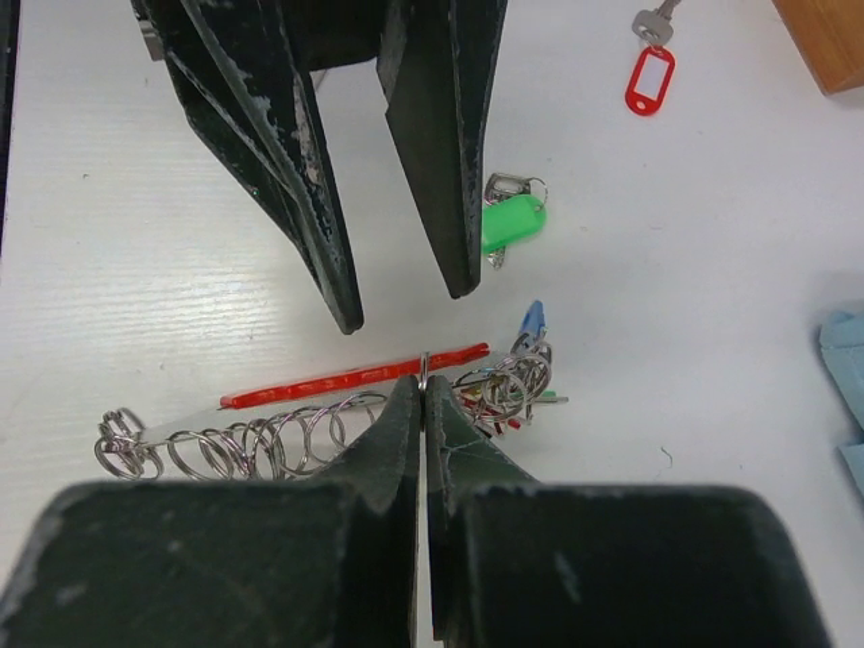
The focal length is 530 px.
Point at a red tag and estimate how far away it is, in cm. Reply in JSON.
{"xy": [655, 66], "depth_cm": 31.2}
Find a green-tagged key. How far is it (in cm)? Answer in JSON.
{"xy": [517, 216], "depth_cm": 26.7}
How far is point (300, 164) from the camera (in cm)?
10.8
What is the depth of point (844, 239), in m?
0.307
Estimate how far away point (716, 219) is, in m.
0.296
